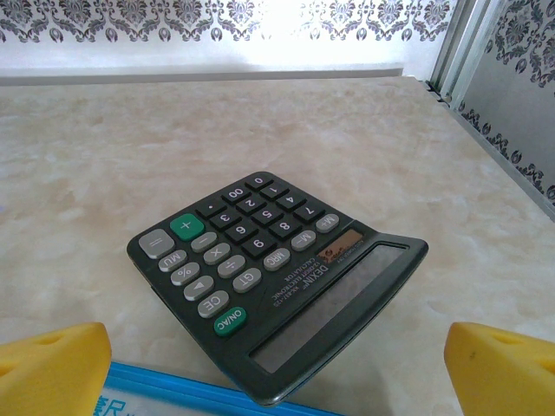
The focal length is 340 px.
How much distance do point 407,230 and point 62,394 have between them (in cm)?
22.5

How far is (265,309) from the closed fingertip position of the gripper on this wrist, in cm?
7.4

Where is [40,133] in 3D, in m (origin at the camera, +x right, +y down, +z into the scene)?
(-0.222, -0.074, 0.316)

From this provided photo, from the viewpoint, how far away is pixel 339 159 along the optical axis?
0.31 meters

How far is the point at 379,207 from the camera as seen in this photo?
26.4cm

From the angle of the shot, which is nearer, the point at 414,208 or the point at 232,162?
the point at 414,208

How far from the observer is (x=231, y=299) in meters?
0.17

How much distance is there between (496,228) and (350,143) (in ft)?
0.47

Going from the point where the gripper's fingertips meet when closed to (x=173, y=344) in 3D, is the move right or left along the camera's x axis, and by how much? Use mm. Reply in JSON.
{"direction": "left", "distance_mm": 56}

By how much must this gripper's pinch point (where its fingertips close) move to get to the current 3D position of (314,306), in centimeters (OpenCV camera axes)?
(1.7, 1.0, 6.9)

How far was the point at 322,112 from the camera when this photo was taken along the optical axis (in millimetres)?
367

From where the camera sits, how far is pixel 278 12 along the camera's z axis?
0.40 meters

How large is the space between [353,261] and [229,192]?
0.10 m

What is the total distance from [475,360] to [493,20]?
46.5 cm

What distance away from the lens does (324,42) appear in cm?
42.9

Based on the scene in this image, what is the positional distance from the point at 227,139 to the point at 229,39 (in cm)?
16.5

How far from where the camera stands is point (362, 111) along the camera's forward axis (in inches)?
14.68

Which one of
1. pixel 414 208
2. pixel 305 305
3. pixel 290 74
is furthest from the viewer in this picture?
pixel 290 74

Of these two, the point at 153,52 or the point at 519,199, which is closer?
the point at 519,199

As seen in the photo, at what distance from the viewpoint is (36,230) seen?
232 millimetres

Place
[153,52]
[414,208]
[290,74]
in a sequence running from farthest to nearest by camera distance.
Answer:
[290,74] → [153,52] → [414,208]

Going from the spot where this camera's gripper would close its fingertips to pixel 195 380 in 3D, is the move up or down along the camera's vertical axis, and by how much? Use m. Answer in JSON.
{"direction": "down", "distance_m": 0.049}

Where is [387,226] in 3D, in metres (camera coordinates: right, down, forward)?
(0.080, 0.011, 0.249)

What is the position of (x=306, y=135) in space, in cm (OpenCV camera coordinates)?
(2.8, -7.4, 33.2)

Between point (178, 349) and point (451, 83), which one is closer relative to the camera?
point (178, 349)

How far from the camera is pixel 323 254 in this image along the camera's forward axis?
19.2cm

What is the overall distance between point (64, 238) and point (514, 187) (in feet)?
1.16
